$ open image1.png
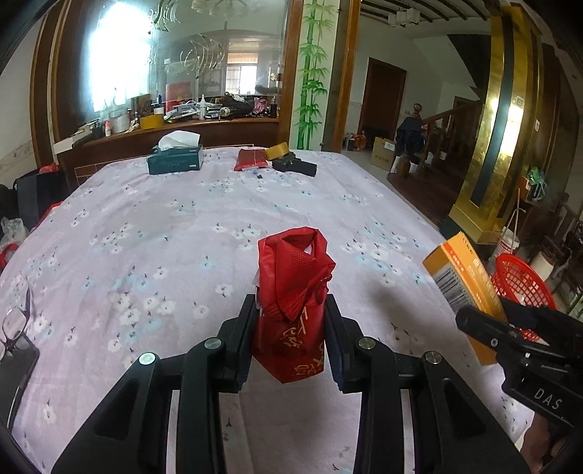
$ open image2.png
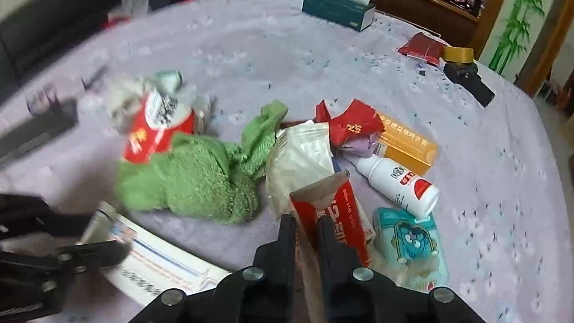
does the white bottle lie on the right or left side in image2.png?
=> Right
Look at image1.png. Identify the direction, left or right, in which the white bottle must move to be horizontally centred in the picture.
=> Right
